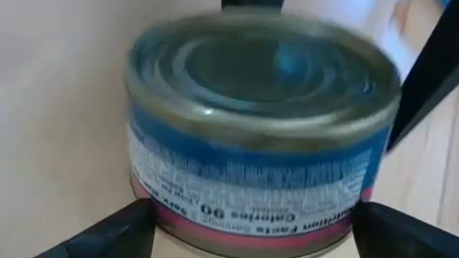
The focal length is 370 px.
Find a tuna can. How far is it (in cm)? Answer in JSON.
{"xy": [265, 90], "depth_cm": 9.2}
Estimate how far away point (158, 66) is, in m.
0.096
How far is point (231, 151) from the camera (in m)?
0.081
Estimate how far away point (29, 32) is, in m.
0.144
